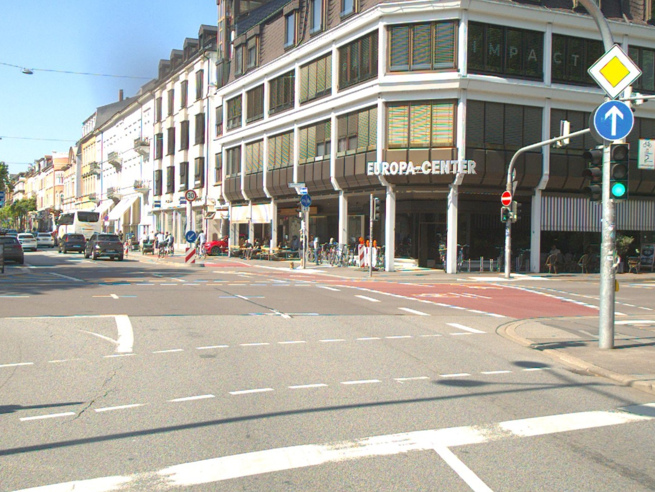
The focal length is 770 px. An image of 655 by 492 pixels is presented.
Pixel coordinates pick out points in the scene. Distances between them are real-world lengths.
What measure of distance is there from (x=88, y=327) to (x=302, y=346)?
4.06 meters

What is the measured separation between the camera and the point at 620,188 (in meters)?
38.4

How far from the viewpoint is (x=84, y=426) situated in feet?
21.5

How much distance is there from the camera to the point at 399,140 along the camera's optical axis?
114ft

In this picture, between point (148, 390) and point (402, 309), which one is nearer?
point (148, 390)

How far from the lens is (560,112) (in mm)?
36612

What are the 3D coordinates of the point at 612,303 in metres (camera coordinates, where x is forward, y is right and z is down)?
(20.58, 7.42, 1.43)

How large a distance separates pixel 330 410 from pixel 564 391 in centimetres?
295

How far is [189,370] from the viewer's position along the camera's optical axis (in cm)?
925

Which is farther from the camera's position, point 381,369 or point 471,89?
point 471,89

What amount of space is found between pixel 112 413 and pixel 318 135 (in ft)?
115

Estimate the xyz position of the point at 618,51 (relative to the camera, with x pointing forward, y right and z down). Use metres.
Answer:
(12.21, 4.49, -2.87)

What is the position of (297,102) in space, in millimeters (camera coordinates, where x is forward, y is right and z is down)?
(43476, -1693, -7688)

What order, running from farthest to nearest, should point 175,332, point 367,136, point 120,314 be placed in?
point 367,136 → point 120,314 → point 175,332

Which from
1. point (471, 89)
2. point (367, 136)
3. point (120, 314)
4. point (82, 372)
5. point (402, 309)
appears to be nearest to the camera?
point (82, 372)

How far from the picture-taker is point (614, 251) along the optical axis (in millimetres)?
38696

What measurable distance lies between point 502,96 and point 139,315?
2443cm

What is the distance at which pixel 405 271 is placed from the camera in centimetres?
3462

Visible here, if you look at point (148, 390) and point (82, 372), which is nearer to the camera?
point (148, 390)

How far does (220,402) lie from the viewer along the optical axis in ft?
24.3

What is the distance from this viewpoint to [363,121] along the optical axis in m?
36.8

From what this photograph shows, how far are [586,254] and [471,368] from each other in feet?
96.4

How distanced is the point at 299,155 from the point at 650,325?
97.3ft
